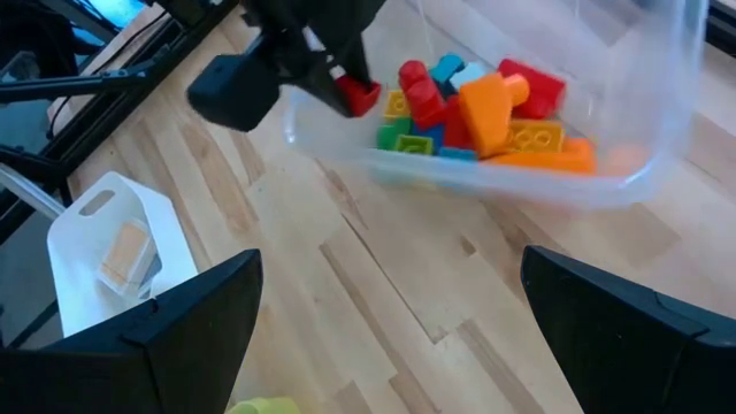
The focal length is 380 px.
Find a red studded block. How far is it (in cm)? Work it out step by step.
Pixel: (458, 139)
Opposite edges: (458, 97), (458, 147)
Size in pixels = 147 - 97 = 50 px
Actual size: about 4.6 cm
Depth = focal length * actual size / size in pixels = 380 * 4.6 / 50 = 35.0 cm
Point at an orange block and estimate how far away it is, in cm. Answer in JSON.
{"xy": [491, 93], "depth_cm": 32.4}
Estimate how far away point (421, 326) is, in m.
0.36
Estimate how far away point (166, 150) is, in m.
0.56
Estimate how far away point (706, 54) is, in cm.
32.7
